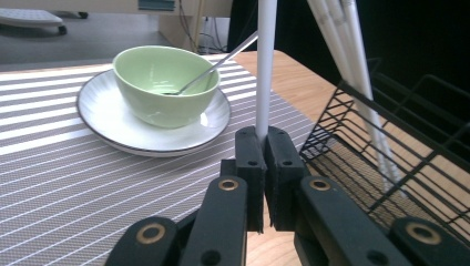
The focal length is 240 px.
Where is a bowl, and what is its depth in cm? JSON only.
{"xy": [154, 69], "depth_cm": 32.1}
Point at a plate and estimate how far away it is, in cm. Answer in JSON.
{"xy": [141, 139], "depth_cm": 27.7}
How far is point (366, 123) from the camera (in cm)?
23.3
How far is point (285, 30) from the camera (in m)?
1.330
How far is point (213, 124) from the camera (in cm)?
31.9
